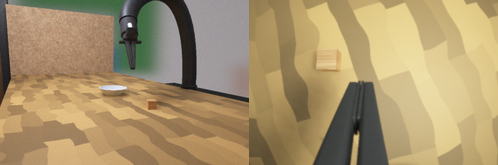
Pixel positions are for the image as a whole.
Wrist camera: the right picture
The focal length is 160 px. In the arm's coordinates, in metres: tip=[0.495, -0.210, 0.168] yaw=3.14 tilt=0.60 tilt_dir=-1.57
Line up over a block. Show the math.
Block: pixel (329, 60)
Going straight down, the gripper lands at: (369, 89)
Error right in the picture: about -0.058 m
Error up in the picture: about 0.042 m
Picture right, in the arm's axes = (cos(yaw), sin(yaw)) = (cos(3.14), sin(3.14)) = (-1.000, 0.002)
Picture up, in the arm's axes = (-sin(yaw), cos(yaw)) = (-0.002, -1.000)
Move = error right * picture right + error up * picture up = -0.058 * (-1.000, 0.002) + 0.042 * (-0.002, -1.000) = (0.058, -0.042) m
Goal = tip + move = (0.495, -0.210) + (0.058, -0.042) = (0.553, -0.252) m
Distance to move = sqrt(0.058^2 + (-0.042)^2) = 0.072 m
Lined up already (within 0.02 m)? 0.072 >= 0.02, so no
